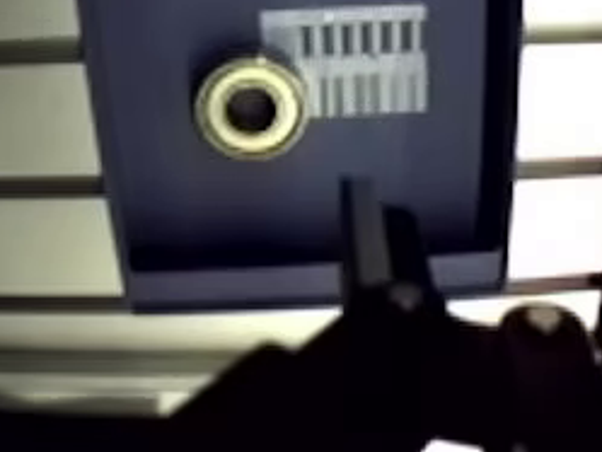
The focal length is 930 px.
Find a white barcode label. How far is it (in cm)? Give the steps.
Position in the image: (351, 44)
Edges: (292, 64), (423, 59)
Size in the image = √((423 − 292)² + (64 − 59)²) = 131 px
Physical size ≈ 4.0 cm
Depth = focal length × physical size / size in the image = 930 × 4.0 / 131 = 28.4 cm
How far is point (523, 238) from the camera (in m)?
0.322
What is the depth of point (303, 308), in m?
0.306
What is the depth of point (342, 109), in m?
0.293
